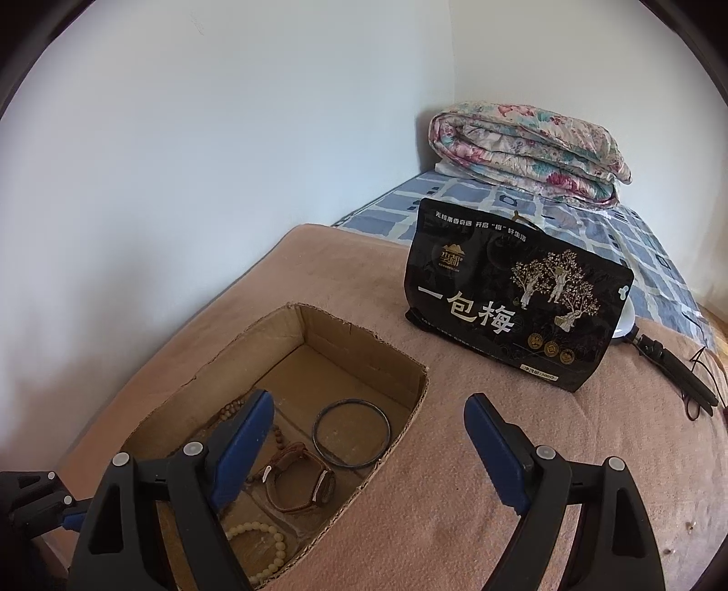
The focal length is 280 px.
The distance from the camera to point (x=477, y=416) is 4 inches.
Point (x=386, y=505) has a depth from the camera of 7 inches.
Seen from the camera, point (x=223, y=125) lies at a depth of 12 inches.
The estimated depth of point (x=505, y=206) from the camera is 26 inches.
